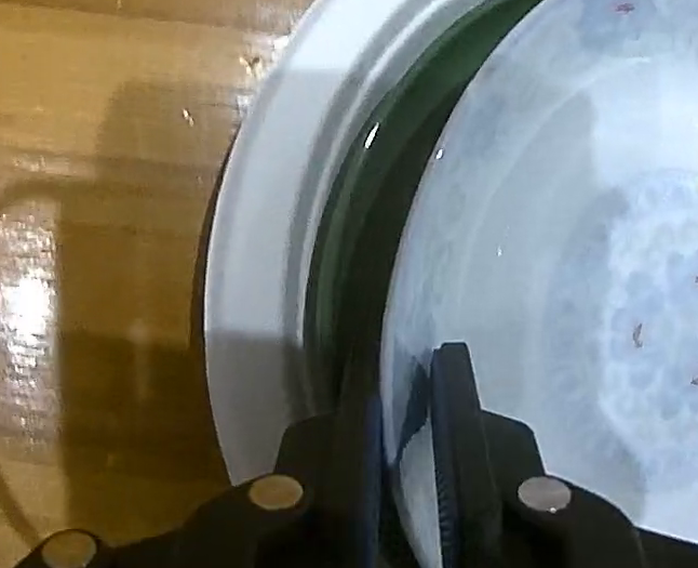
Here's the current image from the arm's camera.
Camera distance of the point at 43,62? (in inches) I'd estimate 5.1 inches.
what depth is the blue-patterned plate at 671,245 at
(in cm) Roughly 15.3 centimetres.
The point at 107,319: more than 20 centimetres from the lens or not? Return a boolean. False
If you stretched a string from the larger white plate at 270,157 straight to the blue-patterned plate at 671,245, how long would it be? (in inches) They're about 4.0 inches apart.
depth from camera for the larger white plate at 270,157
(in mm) Close to 125 millimetres.
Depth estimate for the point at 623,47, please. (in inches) Close to 5.6 inches.
